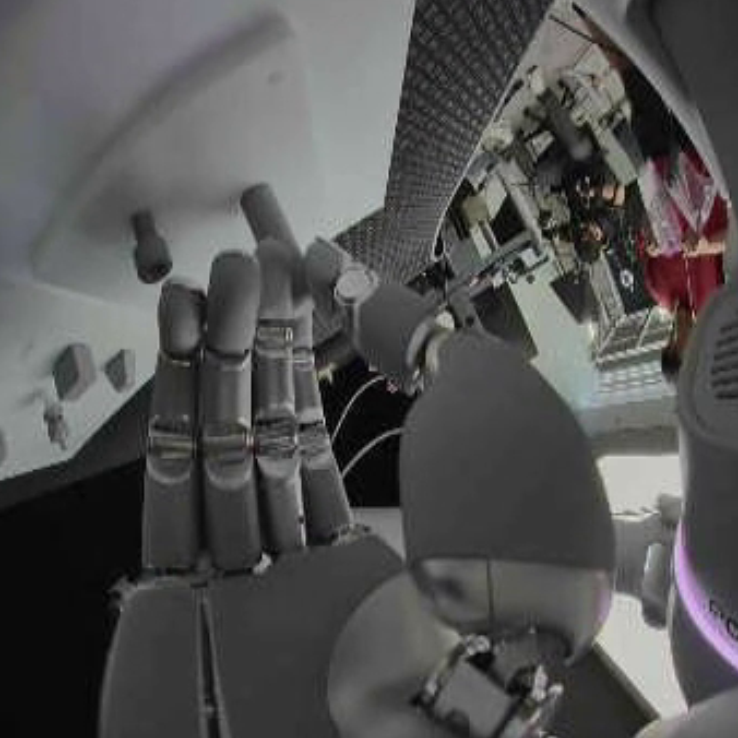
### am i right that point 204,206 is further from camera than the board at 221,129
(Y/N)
Y

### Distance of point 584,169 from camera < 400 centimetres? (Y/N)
Y

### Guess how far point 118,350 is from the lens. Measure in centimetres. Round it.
approximately 14 centimetres

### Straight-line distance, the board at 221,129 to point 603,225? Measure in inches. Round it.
approximately 115 inches

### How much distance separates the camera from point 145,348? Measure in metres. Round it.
approximately 0.17 metres

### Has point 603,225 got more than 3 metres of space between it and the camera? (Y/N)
N

